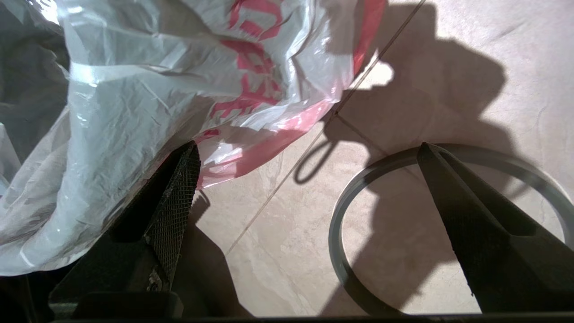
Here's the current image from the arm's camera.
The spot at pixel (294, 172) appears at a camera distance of 370 mm.
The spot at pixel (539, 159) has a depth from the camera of 270 mm.
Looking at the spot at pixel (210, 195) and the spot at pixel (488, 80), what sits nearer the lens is the spot at pixel (488, 80).
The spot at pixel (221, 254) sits 471 mm from the camera.
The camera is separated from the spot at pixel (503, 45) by 251 mm.
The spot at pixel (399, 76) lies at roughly 289 mm from the camera.
